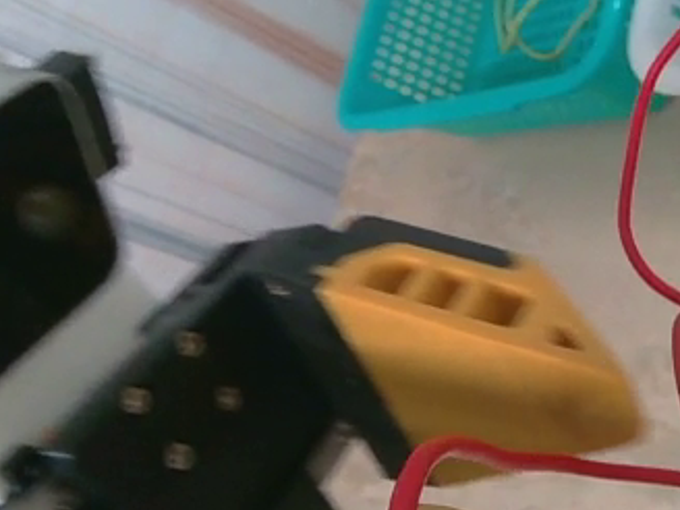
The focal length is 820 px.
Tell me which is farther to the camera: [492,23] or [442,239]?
[492,23]

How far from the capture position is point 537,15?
0.630m

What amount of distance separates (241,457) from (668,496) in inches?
13.06

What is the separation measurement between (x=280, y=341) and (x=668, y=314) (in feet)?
1.132

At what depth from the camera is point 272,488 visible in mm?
177

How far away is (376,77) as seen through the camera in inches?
25.14

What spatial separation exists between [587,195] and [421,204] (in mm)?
177

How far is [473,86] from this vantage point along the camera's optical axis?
26.06 inches

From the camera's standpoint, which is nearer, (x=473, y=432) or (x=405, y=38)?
(x=473, y=432)

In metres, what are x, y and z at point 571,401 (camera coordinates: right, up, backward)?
(0.041, -0.026, -0.141)

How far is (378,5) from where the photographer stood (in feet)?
2.107

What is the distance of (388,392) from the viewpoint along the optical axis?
16.9cm

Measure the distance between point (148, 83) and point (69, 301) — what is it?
2.141ft

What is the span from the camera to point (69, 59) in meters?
0.136

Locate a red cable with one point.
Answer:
(658, 479)

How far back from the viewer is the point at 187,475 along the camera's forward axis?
16.1 cm

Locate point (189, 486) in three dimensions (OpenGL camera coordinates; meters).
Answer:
(-0.029, -0.045, -0.161)

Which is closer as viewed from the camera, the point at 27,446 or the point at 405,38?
the point at 27,446
